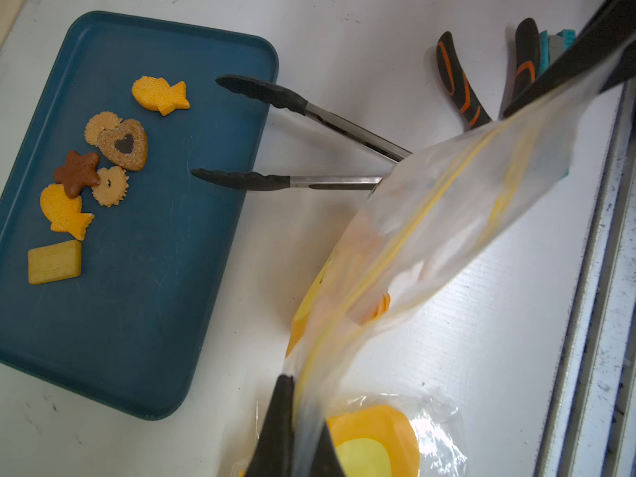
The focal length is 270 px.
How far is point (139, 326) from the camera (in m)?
0.264
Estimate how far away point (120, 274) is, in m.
0.274
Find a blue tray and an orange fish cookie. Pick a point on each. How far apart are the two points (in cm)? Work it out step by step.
Blue tray: pixel (107, 332), depth ≈ 26.7 cm
Orange fish cookie: pixel (62, 209), depth ≈ 27.7 cm
Offset across the image ≈ 12.8 cm
Depth offset = 27.7 − 26.7 = 1.0 cm
Total distance = √(offset across the image² + depth offset²) = √(12.8² + 1.0²) = 12.8 cm
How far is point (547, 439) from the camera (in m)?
0.219
